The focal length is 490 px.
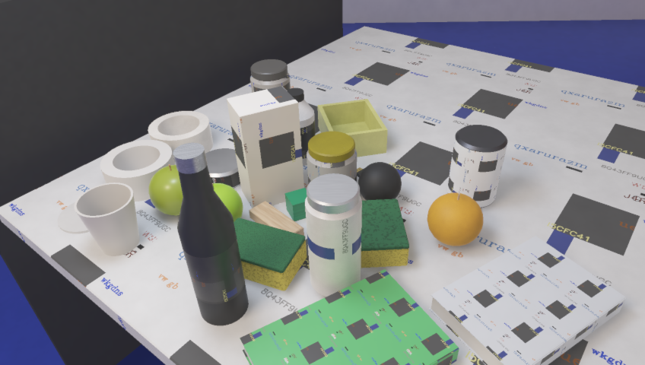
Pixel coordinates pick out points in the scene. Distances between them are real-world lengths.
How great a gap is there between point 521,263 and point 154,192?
0.519m

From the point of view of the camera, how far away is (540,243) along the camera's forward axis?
0.646m

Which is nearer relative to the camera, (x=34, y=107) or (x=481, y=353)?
(x=481, y=353)

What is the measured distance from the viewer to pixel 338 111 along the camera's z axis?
3.112 ft

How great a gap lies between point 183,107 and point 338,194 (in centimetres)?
70.6

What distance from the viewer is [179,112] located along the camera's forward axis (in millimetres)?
933

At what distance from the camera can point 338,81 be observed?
1.136 metres

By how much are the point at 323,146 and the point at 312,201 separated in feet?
0.649

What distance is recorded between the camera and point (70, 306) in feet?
3.520

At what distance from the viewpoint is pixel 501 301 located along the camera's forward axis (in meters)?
0.570

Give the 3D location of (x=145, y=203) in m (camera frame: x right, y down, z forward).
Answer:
(-0.286, 0.034, 0.787)

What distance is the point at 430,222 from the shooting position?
667mm

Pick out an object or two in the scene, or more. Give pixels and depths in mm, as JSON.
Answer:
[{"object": "tray", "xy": [354, 122], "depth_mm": 970}, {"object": "block", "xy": [274, 218], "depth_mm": 718}]

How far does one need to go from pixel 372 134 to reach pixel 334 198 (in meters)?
0.346

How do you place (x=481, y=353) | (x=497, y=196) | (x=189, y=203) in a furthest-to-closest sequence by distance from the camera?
(x=497, y=196)
(x=481, y=353)
(x=189, y=203)

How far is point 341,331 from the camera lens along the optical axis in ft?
1.796

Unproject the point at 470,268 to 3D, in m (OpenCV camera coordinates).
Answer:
(0.197, 0.114, 0.650)

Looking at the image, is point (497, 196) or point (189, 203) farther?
point (497, 196)
